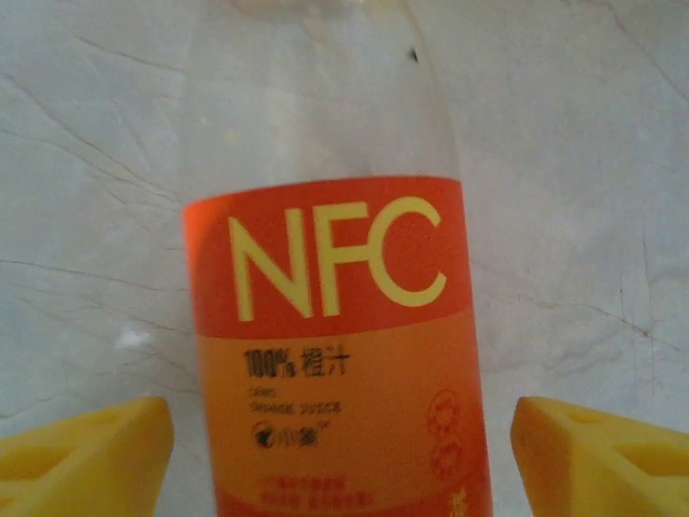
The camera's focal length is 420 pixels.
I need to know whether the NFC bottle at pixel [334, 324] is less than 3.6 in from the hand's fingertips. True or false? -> true
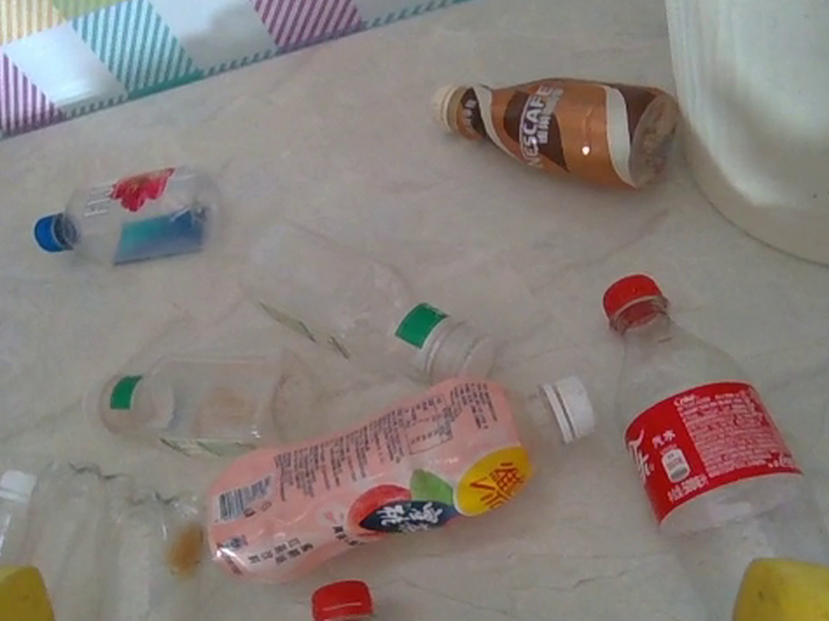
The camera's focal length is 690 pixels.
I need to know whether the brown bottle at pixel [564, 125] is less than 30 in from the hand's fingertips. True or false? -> true
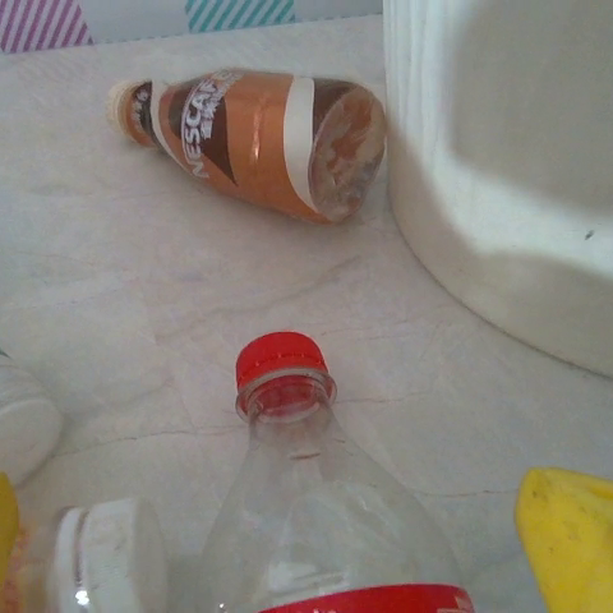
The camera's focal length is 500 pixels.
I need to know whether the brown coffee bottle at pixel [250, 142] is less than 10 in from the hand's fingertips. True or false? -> true
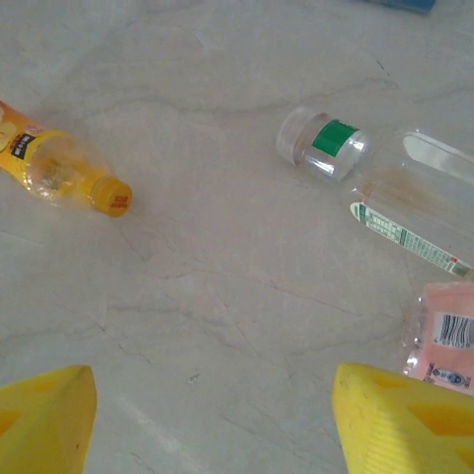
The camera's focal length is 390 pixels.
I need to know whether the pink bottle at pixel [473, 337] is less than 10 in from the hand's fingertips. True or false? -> true
